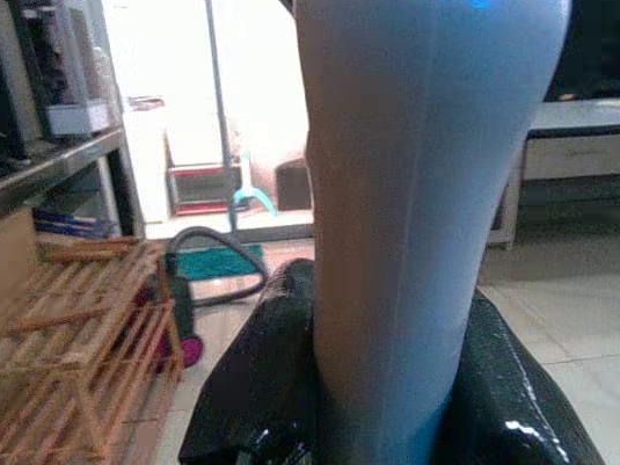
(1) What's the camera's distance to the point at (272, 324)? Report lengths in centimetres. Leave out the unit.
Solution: 6.8
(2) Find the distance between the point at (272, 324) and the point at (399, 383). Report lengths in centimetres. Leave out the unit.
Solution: 2.0
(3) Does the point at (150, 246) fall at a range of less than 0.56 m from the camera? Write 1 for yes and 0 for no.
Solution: 0
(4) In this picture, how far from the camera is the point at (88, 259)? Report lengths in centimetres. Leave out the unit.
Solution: 109.6
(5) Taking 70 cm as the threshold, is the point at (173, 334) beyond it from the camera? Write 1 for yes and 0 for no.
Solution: 1
